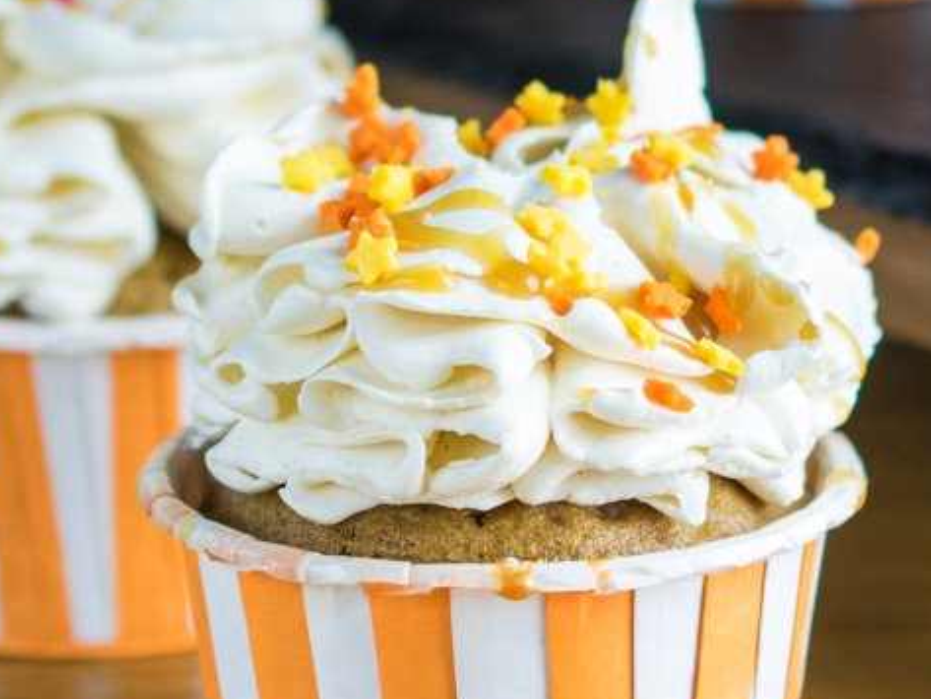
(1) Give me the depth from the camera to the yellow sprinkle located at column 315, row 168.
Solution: 28.6 centimeters.
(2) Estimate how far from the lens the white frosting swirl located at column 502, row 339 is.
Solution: Depth: 26.6 centimeters.
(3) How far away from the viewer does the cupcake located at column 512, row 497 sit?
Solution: It's roughly 27.3 centimeters from the lens.
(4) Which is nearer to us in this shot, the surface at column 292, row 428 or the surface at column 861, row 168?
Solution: The surface at column 292, row 428, I think.
